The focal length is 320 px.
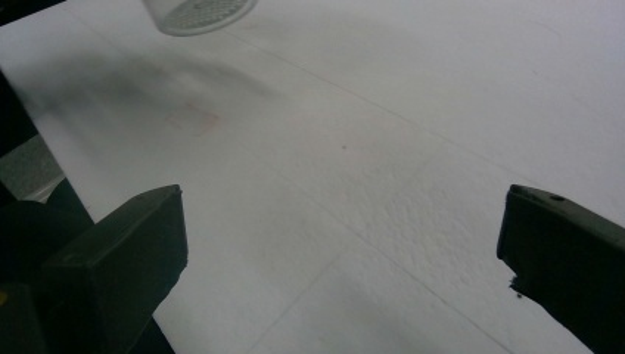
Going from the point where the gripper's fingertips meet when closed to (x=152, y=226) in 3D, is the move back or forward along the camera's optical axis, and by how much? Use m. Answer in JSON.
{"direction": "back", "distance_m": 0.039}

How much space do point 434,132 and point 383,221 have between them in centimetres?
8.0

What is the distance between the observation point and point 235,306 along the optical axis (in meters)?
0.172

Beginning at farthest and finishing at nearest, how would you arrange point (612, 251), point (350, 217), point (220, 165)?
point (220, 165) → point (350, 217) → point (612, 251)

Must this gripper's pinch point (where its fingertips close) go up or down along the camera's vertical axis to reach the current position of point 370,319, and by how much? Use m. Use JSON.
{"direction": "down", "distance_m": 0.064}

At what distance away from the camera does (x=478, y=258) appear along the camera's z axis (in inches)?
6.63

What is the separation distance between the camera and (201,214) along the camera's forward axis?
0.209 meters

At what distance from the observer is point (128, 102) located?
0.293 metres

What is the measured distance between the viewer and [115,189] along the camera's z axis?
23.2 centimetres

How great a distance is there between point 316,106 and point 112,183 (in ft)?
0.536

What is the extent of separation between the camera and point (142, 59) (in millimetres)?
334

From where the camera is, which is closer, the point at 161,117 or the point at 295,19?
the point at 161,117

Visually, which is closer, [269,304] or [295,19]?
[269,304]

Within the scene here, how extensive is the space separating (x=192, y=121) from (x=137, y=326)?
0.221 metres

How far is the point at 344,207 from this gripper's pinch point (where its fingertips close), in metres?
0.087

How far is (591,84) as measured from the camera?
9.04 inches

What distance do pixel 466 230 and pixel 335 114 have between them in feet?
0.409

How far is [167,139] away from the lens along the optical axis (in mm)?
256

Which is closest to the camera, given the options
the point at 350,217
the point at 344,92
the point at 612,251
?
the point at 612,251

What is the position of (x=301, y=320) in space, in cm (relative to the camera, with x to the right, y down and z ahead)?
(-0.5, 7.3, 16.3)

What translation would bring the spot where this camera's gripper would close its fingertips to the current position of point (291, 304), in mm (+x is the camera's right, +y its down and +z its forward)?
(-20, 61, 56)

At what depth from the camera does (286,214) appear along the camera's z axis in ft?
0.658

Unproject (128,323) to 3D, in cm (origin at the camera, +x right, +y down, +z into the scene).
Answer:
(-3.7, 3.0, 6.5)

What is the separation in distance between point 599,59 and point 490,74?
8.0 cm

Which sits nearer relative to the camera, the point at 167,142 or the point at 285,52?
the point at 167,142

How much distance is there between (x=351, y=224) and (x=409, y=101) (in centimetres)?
11.4

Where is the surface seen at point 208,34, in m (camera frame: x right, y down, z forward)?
(-0.113, -0.155, 0.349)
